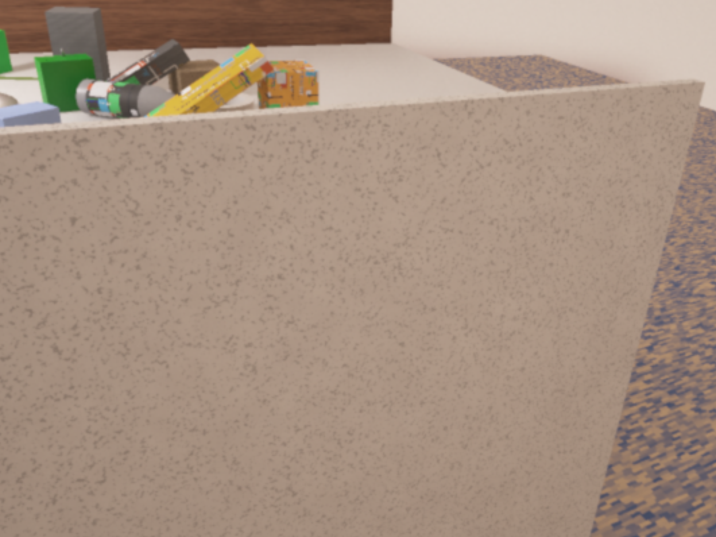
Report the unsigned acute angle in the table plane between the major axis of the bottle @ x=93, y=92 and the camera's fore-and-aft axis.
Roughly 76 degrees
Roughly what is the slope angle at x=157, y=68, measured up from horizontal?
Roughly 89 degrees
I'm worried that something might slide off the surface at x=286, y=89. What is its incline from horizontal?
Roughly 90 degrees
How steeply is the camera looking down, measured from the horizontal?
Roughly 30 degrees
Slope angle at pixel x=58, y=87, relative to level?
Roughly 90 degrees
